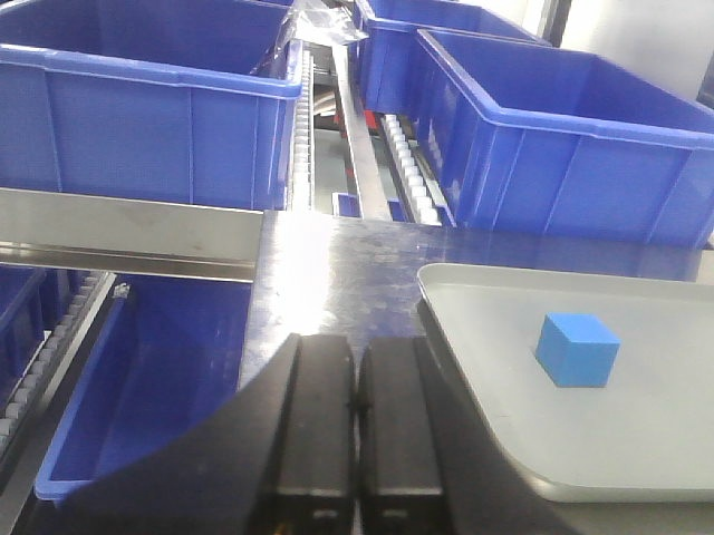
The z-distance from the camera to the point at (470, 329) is 41.4 centimetres.
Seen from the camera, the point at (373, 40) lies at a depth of 95.1 centimetres.
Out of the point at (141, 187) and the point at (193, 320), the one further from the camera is the point at (193, 320).
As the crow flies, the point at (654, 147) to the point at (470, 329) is 34.7 centimetres.
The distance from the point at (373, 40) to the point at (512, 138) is 45.6 centimetres.
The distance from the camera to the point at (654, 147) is 60.2 centimetres.
